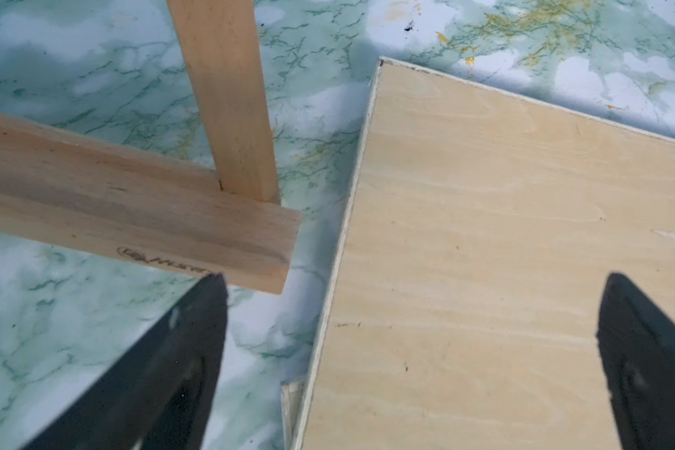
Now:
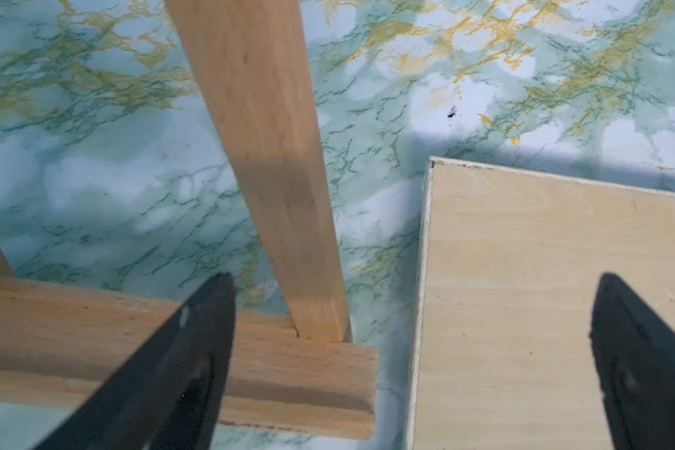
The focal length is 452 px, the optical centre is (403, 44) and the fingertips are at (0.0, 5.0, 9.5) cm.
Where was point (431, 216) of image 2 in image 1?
[373, 110]
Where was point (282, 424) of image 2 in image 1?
[193, 261]
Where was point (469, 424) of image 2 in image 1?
[387, 304]
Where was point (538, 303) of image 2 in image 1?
[470, 203]
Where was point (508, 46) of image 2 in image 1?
out of view
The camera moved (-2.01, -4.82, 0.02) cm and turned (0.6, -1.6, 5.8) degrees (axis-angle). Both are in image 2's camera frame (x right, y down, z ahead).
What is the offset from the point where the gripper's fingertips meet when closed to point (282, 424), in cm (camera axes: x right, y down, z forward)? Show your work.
Match in image 1: (193, 261)
Lens distortion: small, but non-square pixels can throw off triangulation
Depth ≈ 17.4 cm
Right of the camera ≈ -4.7 cm
Down from the camera ≈ 13.7 cm
Offset = (right, down, depth) − fingertips = (-4.7, 13.7, 17.4) − (0.0, 5.0, 9.5) = (-4.7, 8.7, 7.9) cm
Is that point where the fingertips would close? no
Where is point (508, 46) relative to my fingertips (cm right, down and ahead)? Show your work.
Match in image 1: out of view, so can't triangulate
Depth ≈ 31.0 cm
Right of the camera = (x − centre x) × depth / focal length = (508 − 403) × 31.0 / 452 = 7.2 cm
Down from the camera = (y − centre y) × depth / focal length = (46 − 44) × 31.0 / 452 = 0.1 cm
Offset = (right, down, depth) − fingertips = (7.2, 0.1, 31.0) − (0.0, 5.0, 9.5) = (7.2, -4.9, 21.5) cm
Is that point where the fingertips would close? no
